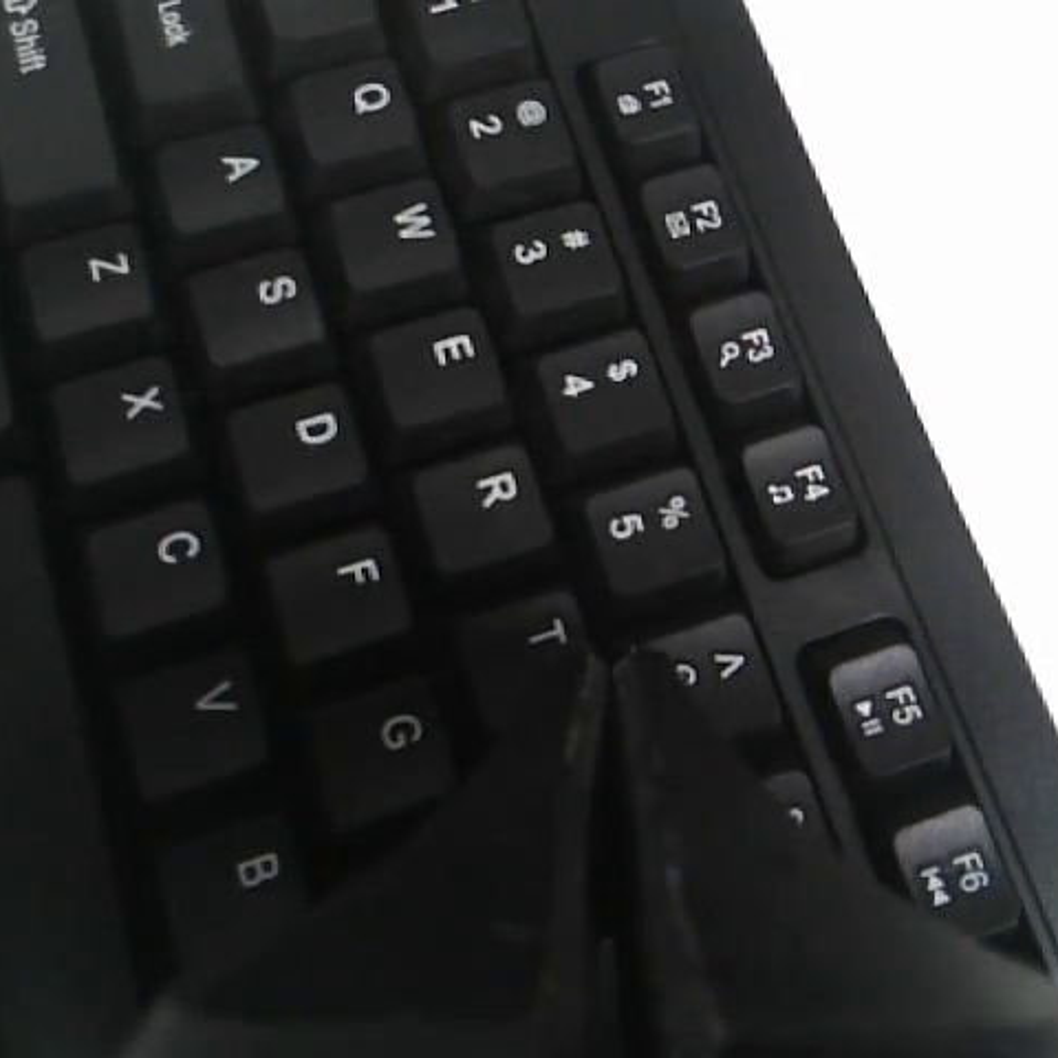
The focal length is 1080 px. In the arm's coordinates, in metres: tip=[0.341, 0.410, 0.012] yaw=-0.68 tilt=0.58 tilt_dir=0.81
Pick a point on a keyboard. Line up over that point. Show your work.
Keyboard: at (371, 362)
Spot straight below the gripper: (603, 787)
Gap right in the picture ≈ -0.030 m
Gap up in the picture ≈ 0.052 m
Picture right, in the arm's axes = (cos(yaw), sin(yaw)) = (cos(-0.68), sin(-0.68)) = (0.778, -0.629)
Picture up, in the arm's axes = (-sin(yaw), cos(yaw)) = (0.629, 0.778)
Move = gap right × picture right + gap up × picture up = -0.030 × (0.778, -0.629) + 0.052 × (0.629, 0.778) = (0.009, 0.059) m
Goal = tip + move = (0.341, 0.410) + (0.009, 0.059) = (0.350, 0.469) m
Distance to move = √(0.009² + 0.059²) = 0.060 m
Lined up before the move (within 0.02 m)? 0.060 ≥ 0.02, so no
